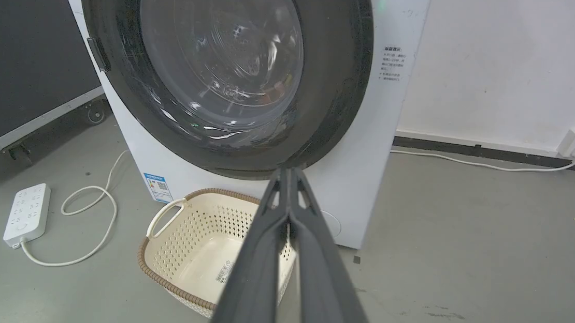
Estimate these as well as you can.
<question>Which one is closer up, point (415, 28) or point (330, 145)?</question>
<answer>point (415, 28)</answer>
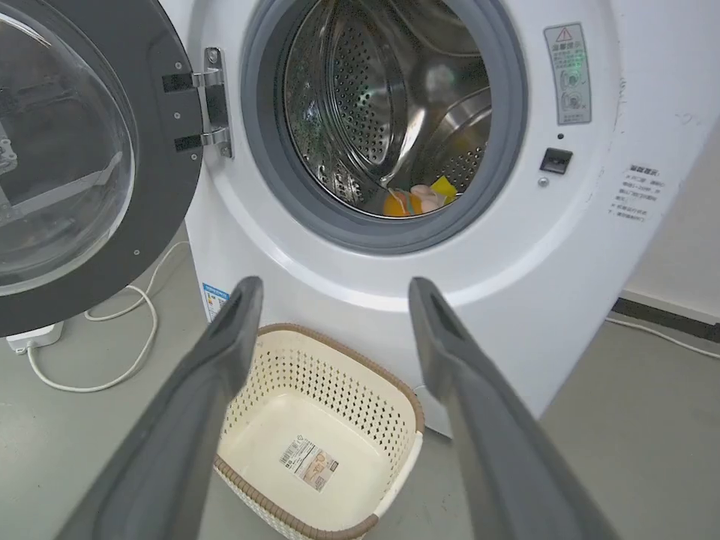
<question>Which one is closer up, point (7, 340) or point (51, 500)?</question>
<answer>point (51, 500)</answer>
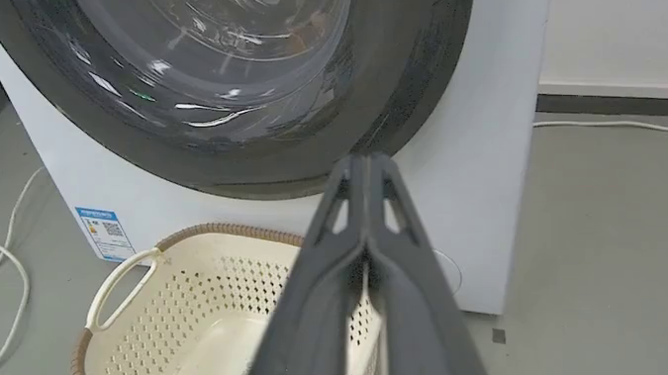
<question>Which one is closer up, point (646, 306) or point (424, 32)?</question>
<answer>point (424, 32)</answer>
